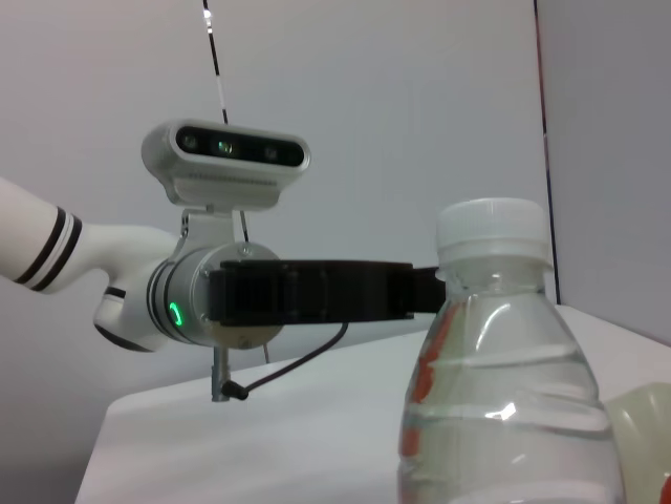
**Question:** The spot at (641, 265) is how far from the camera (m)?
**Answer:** Approx. 0.709 meters.

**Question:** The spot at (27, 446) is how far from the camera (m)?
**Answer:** Approx. 0.780 meters.

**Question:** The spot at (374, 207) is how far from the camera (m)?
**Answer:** Approx. 0.826 meters.

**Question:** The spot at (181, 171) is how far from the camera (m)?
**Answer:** Approx. 0.310 meters.

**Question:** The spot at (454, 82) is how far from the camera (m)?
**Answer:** Approx. 0.814 meters.

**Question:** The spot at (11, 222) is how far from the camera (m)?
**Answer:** Approx. 0.427 meters.

